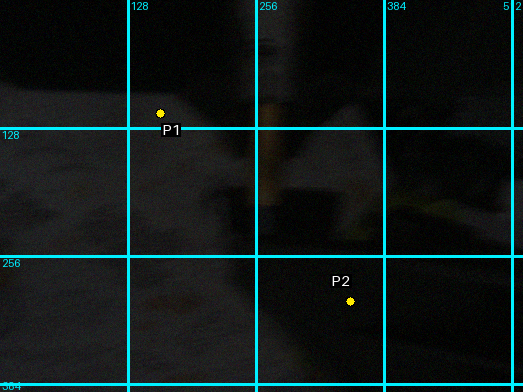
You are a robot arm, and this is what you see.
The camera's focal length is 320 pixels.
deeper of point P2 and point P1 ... point P1
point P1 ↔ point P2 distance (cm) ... 25.5
